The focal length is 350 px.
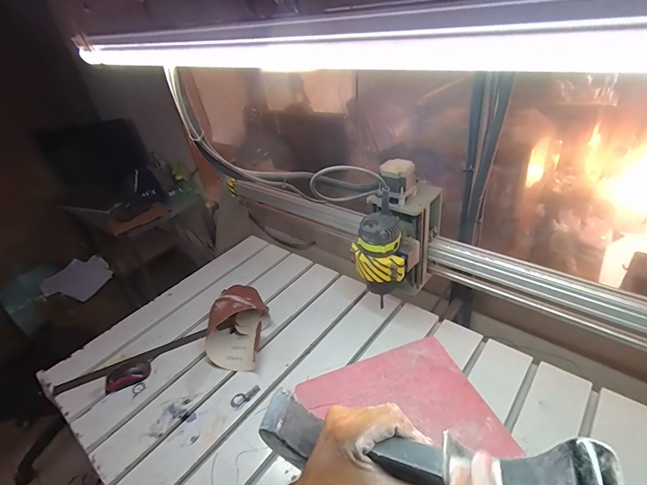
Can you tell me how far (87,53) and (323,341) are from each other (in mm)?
702

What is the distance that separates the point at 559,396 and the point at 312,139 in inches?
56.42

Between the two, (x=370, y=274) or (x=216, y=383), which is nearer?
(x=370, y=274)

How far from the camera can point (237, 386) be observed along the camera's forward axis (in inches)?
30.18

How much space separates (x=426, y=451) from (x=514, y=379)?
54.4 cm

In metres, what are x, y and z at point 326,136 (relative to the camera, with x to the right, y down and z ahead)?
(0.015, -0.529, 1.760)

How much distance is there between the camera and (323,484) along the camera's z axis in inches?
11.06

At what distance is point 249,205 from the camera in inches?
48.60

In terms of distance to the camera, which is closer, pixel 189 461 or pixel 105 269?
pixel 189 461

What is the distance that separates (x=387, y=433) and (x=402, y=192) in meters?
0.465

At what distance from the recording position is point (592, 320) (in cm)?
63.2

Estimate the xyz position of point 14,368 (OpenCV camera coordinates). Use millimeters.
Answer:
(-1306, 534, 1485)

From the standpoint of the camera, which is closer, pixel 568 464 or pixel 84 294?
pixel 568 464

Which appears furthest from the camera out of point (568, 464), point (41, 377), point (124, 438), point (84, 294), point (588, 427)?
point (84, 294)

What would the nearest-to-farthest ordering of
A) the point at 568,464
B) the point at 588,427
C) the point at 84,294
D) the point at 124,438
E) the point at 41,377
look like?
the point at 568,464 < the point at 588,427 < the point at 124,438 < the point at 41,377 < the point at 84,294

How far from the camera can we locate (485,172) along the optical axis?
732 millimetres

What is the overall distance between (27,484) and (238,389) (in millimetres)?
1417

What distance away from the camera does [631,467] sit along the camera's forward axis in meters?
0.560

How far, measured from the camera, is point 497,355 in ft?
2.471

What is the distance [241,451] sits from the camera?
65.9 cm

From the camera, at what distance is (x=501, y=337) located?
3.125 feet

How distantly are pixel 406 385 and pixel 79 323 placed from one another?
175.9cm

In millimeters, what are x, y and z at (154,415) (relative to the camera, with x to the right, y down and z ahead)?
(-354, 364, 737)
